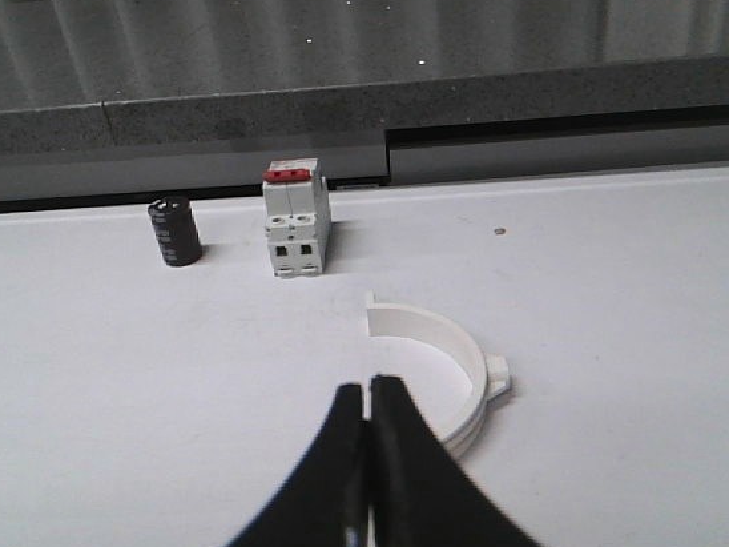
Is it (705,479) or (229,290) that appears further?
(229,290)

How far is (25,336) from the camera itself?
0.442 metres

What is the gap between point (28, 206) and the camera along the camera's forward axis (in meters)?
0.617

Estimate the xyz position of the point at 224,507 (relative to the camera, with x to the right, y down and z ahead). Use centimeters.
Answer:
(-6.5, 10.9, 31.1)

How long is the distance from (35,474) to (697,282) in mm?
399

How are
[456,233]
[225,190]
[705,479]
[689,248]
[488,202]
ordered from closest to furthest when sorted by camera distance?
[705,479] < [689,248] < [456,233] < [488,202] < [225,190]

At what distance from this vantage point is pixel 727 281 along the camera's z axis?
1.370 feet

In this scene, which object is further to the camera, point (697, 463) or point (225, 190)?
point (225, 190)

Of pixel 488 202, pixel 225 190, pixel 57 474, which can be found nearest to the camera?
pixel 57 474

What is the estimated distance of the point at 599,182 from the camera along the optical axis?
54.5 centimetres

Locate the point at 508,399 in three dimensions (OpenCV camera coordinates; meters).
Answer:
(0.077, 0.067, 0.351)

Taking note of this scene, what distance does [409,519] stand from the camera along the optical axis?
0.075 m

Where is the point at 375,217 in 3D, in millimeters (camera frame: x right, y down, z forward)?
(9, -46, 532)

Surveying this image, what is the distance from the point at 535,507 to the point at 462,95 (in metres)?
0.324

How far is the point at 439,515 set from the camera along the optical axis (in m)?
0.074

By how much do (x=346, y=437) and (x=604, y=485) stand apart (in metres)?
0.247

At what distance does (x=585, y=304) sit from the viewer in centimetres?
41.2

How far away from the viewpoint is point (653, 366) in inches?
14.21

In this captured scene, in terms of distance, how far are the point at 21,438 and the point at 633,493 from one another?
31.2 centimetres

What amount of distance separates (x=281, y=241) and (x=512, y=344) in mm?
172

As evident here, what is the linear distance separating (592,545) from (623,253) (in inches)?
9.23

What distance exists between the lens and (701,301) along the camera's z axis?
1.323 feet

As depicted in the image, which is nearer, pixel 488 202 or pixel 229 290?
pixel 229 290
